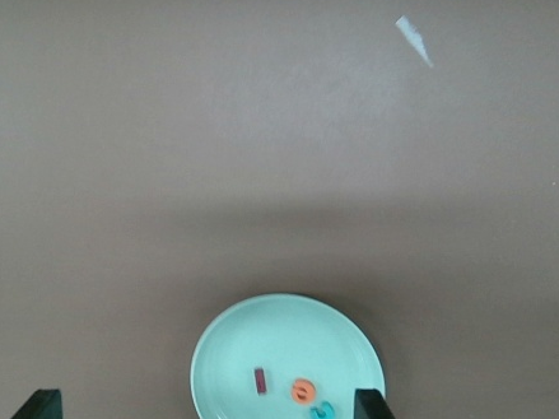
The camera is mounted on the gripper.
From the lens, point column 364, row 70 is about 0.477 m away.
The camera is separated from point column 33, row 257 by 0.534 m.
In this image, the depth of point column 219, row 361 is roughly 0.521 m.
